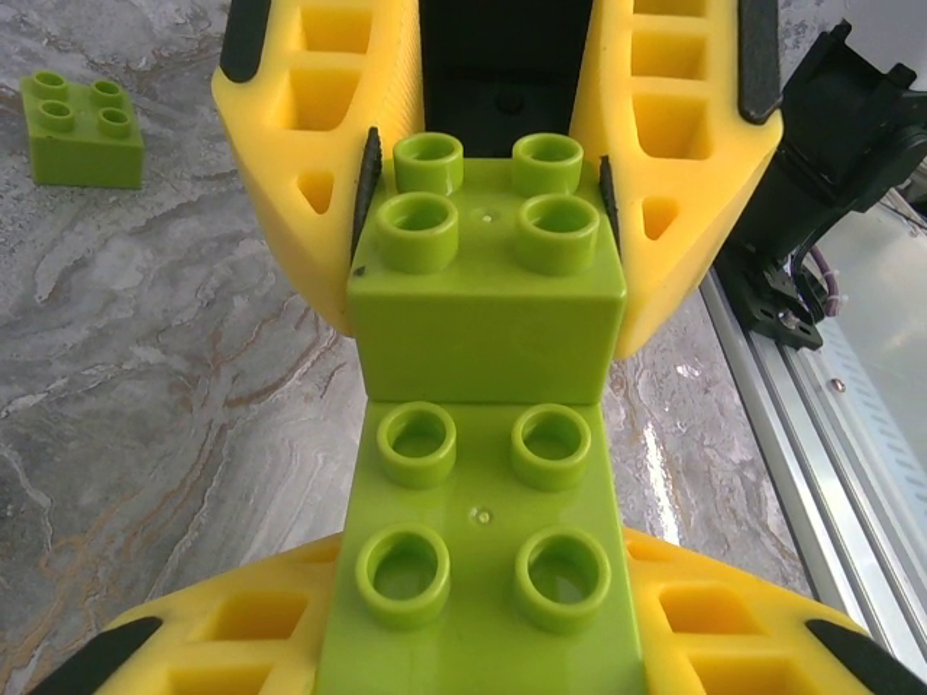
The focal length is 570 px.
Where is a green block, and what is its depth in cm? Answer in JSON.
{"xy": [84, 136], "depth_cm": 18.4}
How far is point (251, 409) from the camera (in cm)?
17.3
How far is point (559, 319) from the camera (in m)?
0.07
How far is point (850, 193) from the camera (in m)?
0.35
